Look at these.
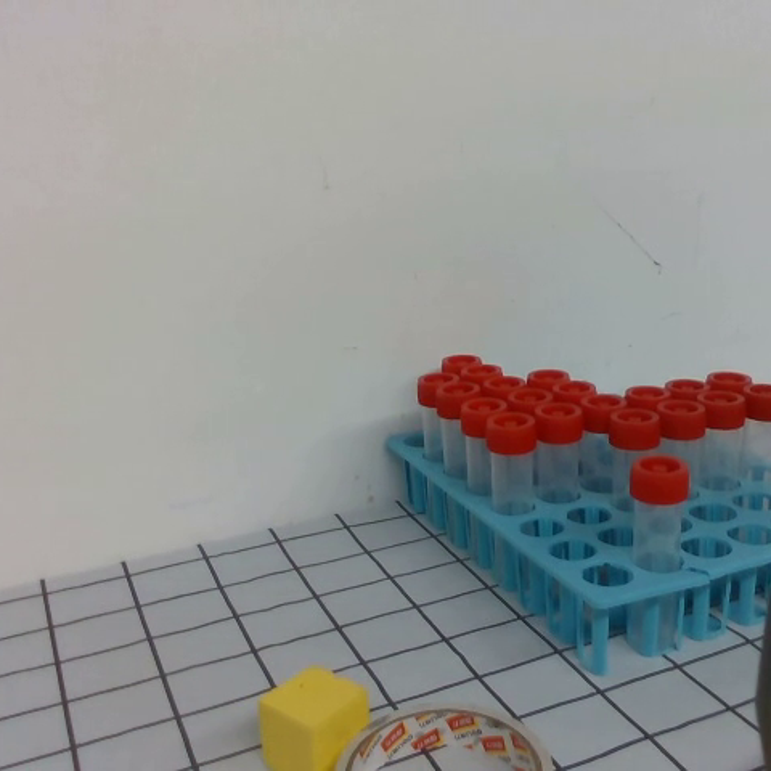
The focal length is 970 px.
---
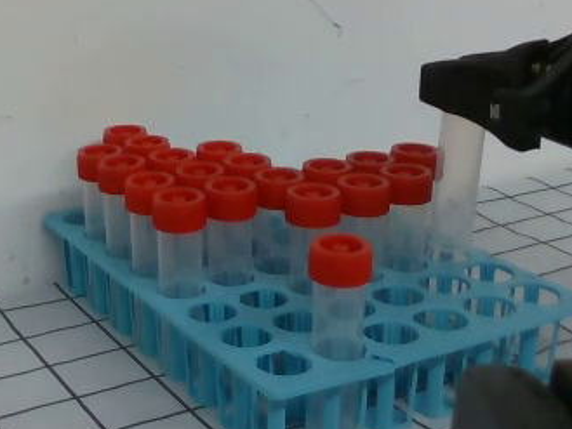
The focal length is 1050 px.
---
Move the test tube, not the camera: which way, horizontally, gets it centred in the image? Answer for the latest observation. Right.
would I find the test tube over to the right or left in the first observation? Right.
